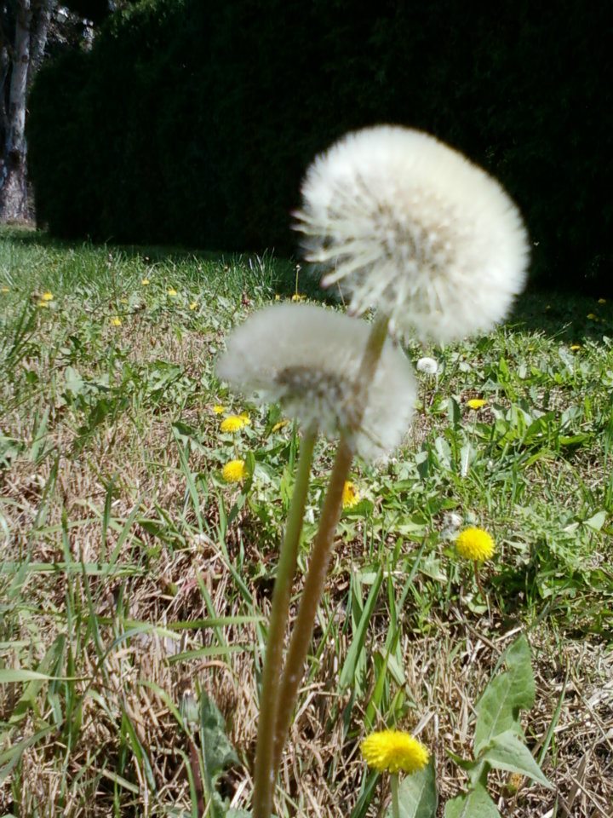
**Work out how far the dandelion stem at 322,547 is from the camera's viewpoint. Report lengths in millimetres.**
243

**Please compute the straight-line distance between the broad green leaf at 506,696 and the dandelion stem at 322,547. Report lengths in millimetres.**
128

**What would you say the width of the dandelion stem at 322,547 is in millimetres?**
4

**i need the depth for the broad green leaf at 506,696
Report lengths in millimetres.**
333

